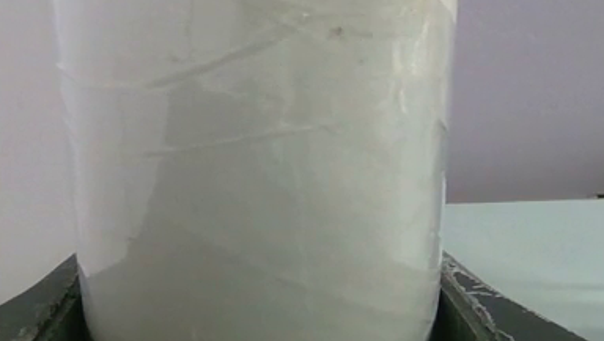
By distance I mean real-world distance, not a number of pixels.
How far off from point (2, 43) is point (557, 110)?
677mm

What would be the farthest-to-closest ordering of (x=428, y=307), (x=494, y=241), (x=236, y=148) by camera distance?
(x=494, y=241), (x=428, y=307), (x=236, y=148)

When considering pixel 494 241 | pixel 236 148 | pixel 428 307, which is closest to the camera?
pixel 236 148

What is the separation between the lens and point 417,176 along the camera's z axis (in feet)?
0.300

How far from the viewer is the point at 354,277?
0.089m

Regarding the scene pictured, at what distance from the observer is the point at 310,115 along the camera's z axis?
0.082m

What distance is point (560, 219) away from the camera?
0.699 metres

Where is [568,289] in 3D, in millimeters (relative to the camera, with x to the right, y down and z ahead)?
(230, 104, 591)

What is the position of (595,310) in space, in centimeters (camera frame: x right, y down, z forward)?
(23.9, 11.4, 55.8)

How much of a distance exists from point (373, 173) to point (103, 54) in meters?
0.037

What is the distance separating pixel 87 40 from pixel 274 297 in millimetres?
40

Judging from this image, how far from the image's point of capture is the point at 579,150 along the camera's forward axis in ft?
2.563

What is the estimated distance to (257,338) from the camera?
0.088 metres

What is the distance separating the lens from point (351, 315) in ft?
0.296

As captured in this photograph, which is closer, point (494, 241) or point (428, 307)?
point (428, 307)

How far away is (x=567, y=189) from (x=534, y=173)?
0.136 feet

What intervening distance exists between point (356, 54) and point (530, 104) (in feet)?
2.453

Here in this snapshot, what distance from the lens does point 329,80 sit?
81 mm

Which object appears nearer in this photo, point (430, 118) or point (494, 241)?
point (430, 118)

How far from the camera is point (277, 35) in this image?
0.078 m

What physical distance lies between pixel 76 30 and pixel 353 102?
1.41 inches

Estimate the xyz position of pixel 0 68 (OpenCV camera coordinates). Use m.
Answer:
(-0.378, -0.128, 0.834)
